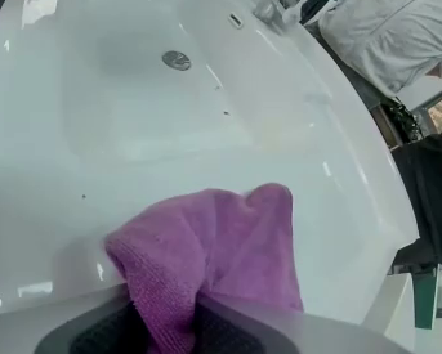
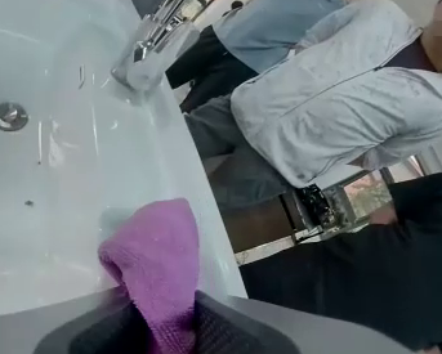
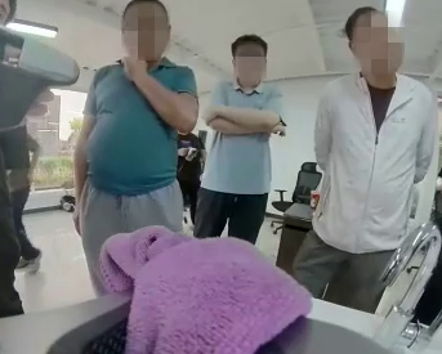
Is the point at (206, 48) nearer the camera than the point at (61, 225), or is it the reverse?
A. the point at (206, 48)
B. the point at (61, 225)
B
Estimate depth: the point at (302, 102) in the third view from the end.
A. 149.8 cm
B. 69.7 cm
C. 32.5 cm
C
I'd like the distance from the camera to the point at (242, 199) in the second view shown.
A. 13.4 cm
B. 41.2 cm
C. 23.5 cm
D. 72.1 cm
D
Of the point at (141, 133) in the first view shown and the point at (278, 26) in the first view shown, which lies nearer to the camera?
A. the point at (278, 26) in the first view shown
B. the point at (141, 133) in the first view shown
B
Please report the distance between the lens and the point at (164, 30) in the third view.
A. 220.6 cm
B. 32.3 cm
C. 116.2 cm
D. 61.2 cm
D
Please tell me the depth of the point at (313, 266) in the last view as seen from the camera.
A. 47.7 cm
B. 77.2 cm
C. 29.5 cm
B
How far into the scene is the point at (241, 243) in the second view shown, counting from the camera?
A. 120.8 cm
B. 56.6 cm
A
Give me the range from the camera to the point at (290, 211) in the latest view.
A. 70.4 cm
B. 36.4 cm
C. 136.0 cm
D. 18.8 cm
C
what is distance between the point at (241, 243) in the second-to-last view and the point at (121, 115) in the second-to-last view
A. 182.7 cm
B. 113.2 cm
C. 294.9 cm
B
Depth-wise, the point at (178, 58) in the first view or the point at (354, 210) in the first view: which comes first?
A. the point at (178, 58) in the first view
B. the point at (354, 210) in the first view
B
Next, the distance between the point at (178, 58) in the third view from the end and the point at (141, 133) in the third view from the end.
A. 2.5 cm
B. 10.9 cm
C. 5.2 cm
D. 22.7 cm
D
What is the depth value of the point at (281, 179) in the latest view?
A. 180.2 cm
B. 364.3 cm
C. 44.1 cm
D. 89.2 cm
B
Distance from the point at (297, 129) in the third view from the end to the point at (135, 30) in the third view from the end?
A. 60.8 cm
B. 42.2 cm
B
